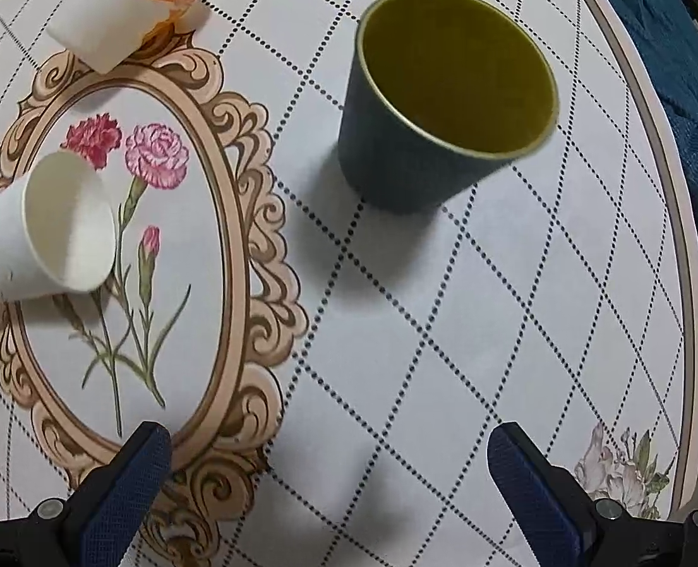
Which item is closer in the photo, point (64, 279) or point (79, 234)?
point (64, 279)

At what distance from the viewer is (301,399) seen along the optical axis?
203 mm

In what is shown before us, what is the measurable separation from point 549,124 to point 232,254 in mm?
163

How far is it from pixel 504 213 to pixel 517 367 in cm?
9.3

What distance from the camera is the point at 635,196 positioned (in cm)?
23.8

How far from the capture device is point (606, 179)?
0.769ft

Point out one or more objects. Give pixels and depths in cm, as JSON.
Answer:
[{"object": "floral medallion", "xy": [143, 265], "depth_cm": 19.5}, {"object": "plain white cup", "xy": [33, 230], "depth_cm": 12.8}, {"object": "orange-banded cup", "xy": [131, 6], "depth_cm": 14.9}]

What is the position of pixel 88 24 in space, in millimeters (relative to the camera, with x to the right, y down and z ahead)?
(-139, -148, 142)

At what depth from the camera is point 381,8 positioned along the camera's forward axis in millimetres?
108

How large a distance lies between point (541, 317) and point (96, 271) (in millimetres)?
258

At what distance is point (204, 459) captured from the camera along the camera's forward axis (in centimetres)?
19.5

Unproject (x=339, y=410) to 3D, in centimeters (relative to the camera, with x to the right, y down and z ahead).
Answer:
(-0.5, 6.9, 20.5)

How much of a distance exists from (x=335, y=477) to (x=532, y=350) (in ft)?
0.466

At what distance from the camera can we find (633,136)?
0.793 feet

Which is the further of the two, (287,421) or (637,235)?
(637,235)

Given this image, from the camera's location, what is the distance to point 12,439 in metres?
0.177

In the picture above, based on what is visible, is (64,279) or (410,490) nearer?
(64,279)

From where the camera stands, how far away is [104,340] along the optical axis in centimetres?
19.1
